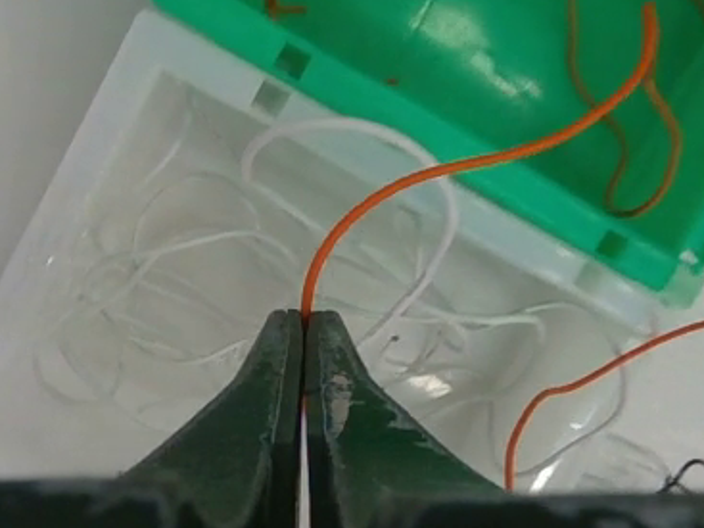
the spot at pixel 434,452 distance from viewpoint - 8.5cm
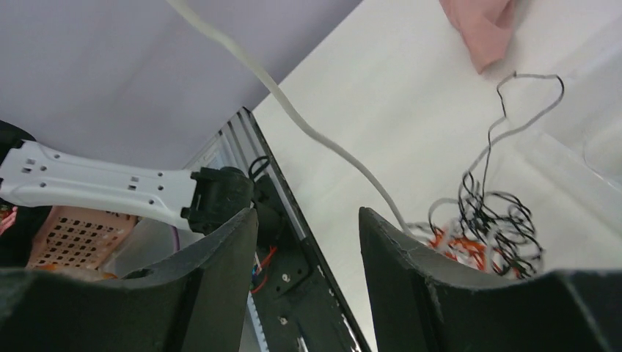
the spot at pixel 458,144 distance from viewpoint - 36.9cm
